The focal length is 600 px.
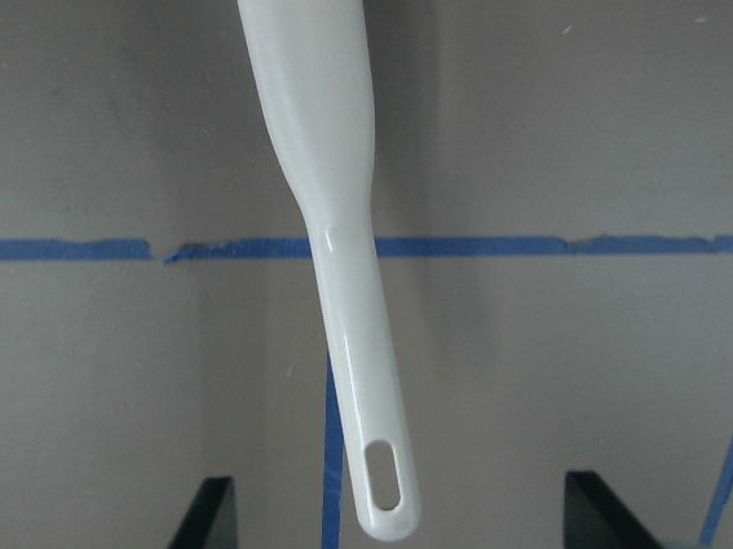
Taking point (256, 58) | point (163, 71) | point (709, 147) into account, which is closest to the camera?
point (256, 58)

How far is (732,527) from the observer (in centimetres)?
37.3

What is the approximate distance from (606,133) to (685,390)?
15.5 centimetres

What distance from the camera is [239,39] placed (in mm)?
234

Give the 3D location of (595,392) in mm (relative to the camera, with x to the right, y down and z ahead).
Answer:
(122, 63, 322)

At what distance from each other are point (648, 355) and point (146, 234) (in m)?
0.26

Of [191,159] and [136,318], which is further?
[136,318]

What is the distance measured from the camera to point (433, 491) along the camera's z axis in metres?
0.33

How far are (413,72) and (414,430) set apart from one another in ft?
0.58

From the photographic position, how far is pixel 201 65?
0.772ft

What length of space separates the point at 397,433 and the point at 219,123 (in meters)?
0.14

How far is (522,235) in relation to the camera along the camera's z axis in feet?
0.93

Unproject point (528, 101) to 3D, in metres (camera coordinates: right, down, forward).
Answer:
(0.069, -0.074, 0.259)

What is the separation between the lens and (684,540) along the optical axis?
0.37 m

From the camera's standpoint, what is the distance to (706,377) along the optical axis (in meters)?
0.33

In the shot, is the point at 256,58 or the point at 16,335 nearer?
the point at 256,58

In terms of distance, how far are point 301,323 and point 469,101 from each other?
0.12 metres

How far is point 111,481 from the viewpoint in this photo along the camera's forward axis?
30.0 centimetres

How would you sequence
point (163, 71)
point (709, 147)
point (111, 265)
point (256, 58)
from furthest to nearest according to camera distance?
point (709, 147)
point (111, 265)
point (163, 71)
point (256, 58)

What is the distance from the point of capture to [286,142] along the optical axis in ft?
0.66

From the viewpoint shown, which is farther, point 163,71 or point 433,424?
point 433,424

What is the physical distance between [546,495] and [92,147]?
0.974 feet

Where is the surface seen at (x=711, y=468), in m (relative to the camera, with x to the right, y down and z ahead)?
(0.202, 0.114, 0.355)
